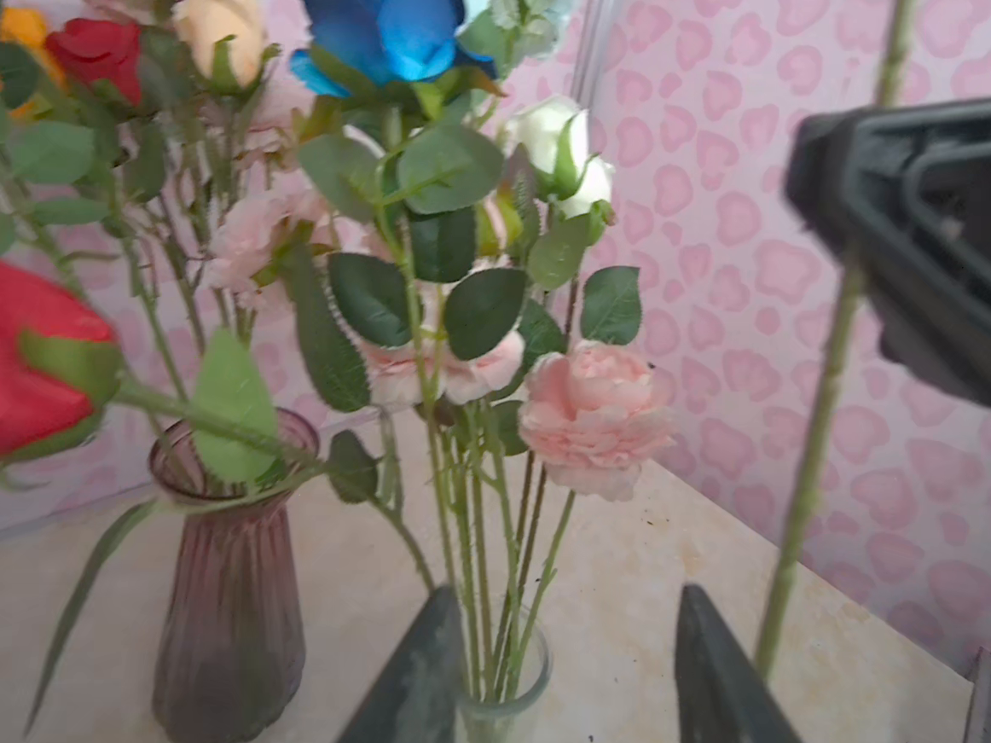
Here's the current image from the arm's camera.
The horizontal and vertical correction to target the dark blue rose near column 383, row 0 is 0.06 metres to the left and 0.08 metres up.
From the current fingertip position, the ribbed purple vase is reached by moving 0.22 metres to the left, 0.29 metres down and 0.19 metres forward.
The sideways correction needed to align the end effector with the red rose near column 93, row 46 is 0.29 metres to the left.
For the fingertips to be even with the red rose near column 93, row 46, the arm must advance 0.33 metres.
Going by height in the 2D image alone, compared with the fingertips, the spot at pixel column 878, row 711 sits lower.
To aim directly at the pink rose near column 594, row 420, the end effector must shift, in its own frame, down.
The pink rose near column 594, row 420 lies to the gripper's right.
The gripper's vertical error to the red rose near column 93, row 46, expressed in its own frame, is 0.05 metres up.
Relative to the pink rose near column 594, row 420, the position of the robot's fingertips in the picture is lower.
